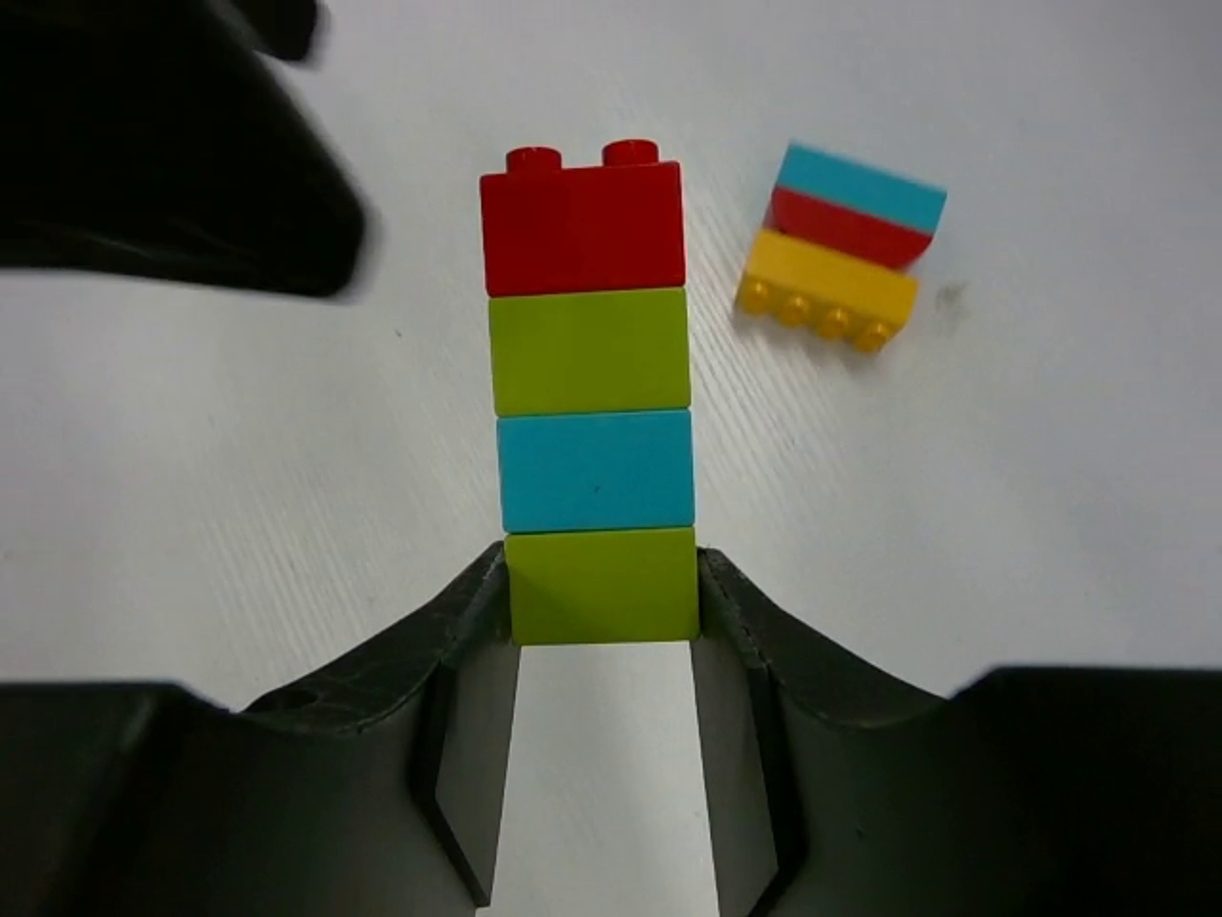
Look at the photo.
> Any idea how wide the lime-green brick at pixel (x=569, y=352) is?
1.8 cm
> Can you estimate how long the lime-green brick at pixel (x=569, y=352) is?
3.0 cm
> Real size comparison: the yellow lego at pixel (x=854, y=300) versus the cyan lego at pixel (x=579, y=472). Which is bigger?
the yellow lego
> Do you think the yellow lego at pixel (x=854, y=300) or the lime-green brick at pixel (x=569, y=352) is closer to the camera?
the lime-green brick
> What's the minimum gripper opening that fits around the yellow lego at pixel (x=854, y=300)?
3.1 cm
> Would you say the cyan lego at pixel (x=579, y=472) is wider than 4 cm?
no
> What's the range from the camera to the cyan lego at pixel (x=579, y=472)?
11.9 cm
